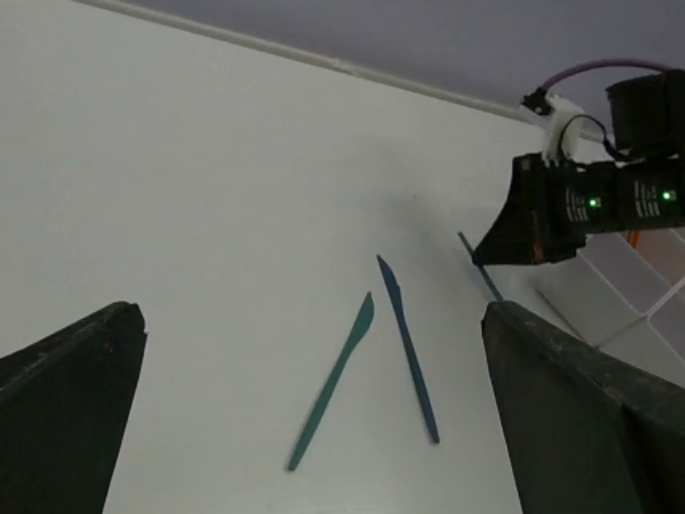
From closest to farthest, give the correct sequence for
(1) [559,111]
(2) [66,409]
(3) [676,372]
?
1. (2) [66,409]
2. (1) [559,111]
3. (3) [676,372]

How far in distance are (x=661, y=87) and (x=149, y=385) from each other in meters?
0.43

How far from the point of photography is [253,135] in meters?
0.64

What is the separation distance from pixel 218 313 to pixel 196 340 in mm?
32

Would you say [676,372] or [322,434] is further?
[676,372]

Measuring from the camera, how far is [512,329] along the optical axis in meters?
0.13

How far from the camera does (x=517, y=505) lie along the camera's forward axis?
505 mm

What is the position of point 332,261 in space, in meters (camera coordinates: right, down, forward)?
(-0.010, 0.004, 0.577)

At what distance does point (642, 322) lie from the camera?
620 mm

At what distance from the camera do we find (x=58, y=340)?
0.12 meters

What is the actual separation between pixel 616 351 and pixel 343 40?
495 millimetres

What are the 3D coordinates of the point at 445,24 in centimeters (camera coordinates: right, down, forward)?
(13.4, -30.2, 80.5)

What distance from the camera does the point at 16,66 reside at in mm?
556

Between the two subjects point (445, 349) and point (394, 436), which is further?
point (445, 349)

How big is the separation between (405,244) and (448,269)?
5.2 cm

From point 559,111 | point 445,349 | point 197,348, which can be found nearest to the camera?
point 197,348

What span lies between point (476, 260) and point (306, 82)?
0.29 meters

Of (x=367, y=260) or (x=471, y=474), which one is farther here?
(x=367, y=260)

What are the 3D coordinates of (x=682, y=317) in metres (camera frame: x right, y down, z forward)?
(0.349, 0.062, 0.643)

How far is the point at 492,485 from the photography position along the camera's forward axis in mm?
505

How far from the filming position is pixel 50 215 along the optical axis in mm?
477

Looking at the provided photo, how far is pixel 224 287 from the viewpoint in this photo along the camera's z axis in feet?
1.67
